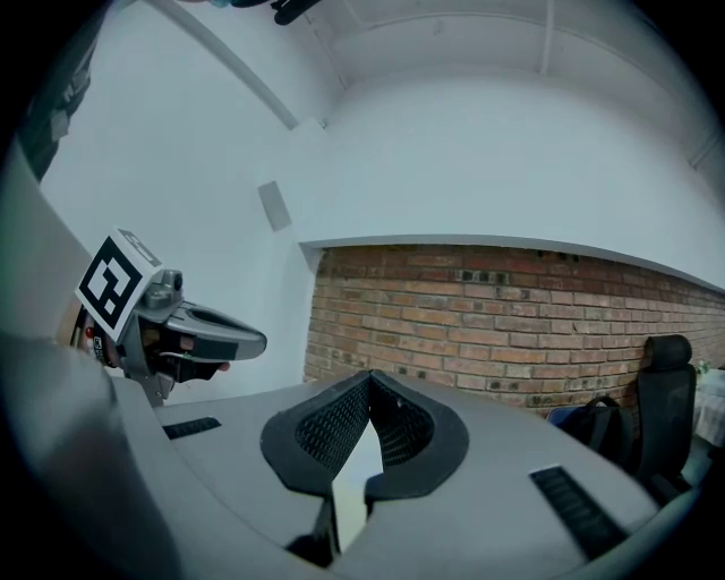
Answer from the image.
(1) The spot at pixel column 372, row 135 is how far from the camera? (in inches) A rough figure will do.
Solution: 29 inches, roughly.
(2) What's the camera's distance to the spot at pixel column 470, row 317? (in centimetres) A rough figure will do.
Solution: Maybe 59 centimetres.
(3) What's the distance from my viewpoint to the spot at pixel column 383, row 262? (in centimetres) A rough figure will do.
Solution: Around 77 centimetres.
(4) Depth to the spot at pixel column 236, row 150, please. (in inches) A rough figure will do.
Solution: About 21 inches.
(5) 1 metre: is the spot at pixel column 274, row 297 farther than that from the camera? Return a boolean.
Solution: False
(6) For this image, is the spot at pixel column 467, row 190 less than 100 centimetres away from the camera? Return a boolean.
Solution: True
